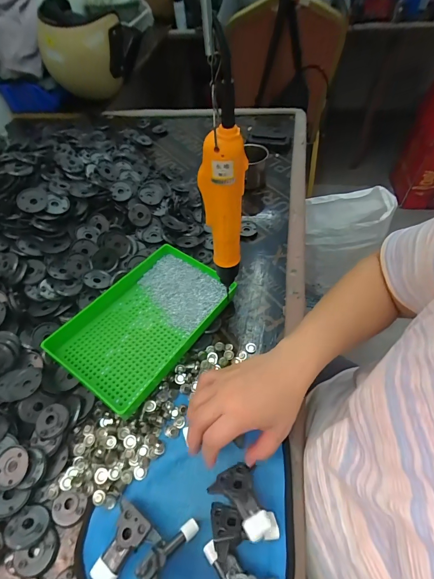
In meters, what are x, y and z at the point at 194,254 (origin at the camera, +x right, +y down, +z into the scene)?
(-0.041, -0.063, 0.557)

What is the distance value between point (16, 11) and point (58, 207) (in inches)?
28.69

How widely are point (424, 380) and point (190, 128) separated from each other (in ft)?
2.782

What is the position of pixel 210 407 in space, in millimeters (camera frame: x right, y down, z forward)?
(-6, 118, 310)

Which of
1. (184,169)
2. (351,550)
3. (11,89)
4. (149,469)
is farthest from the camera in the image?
(11,89)

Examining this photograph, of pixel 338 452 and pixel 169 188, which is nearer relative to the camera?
pixel 338 452

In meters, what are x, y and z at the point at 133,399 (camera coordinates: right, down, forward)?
(-0.104, 0.136, 0.383)

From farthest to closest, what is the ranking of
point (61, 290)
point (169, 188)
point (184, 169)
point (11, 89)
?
point (11, 89), point (184, 169), point (169, 188), point (61, 290)

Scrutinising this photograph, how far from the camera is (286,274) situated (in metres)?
0.527

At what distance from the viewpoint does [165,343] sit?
0.433 meters

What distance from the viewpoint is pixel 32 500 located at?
0.345 metres

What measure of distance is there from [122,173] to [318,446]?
0.554 meters

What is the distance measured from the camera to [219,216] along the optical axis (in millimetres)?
319

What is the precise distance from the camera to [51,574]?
1.024 ft

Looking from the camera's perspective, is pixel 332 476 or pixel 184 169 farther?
pixel 184 169

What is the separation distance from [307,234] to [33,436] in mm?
697

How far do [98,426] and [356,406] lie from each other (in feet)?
0.983

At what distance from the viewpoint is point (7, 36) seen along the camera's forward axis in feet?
2.720

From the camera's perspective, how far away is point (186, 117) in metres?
0.910

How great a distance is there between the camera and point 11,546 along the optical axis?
1.015 feet

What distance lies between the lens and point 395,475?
237 mm

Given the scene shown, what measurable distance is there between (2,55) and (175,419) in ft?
3.559

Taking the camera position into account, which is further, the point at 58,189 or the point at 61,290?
the point at 58,189
